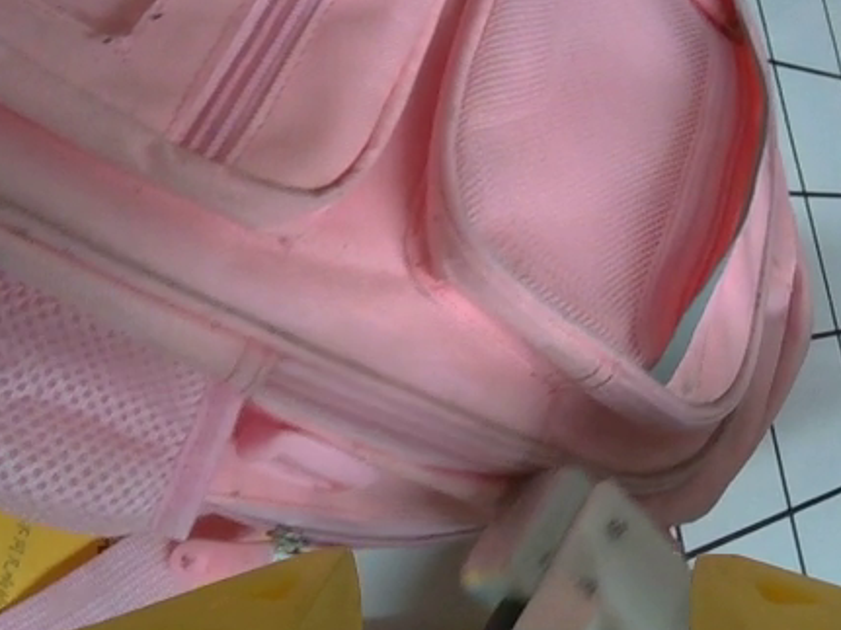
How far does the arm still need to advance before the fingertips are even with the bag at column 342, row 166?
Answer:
11.2cm
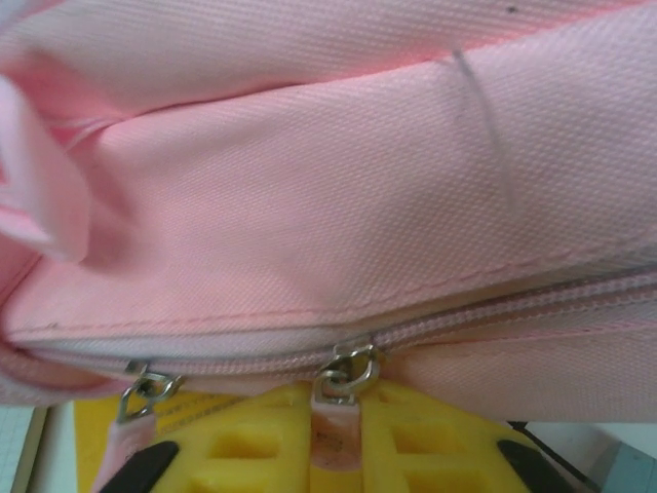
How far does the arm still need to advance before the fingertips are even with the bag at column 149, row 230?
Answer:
1.4cm
